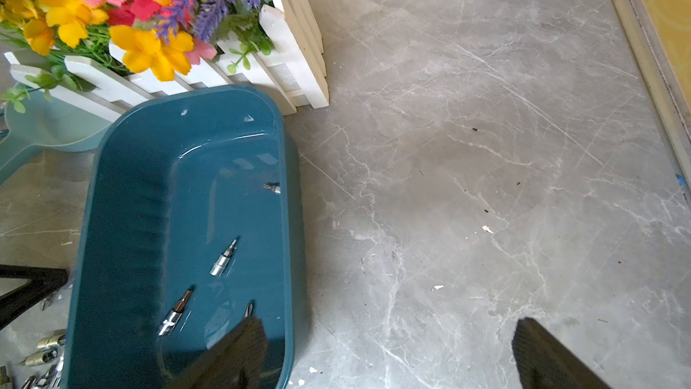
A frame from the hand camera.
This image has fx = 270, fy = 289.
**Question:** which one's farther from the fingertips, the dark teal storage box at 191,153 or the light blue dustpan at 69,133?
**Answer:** the light blue dustpan

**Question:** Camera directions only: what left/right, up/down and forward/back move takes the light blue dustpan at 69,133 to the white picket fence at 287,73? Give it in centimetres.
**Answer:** right by 27 centimetres, then up by 4 centimetres, then back by 6 centimetres

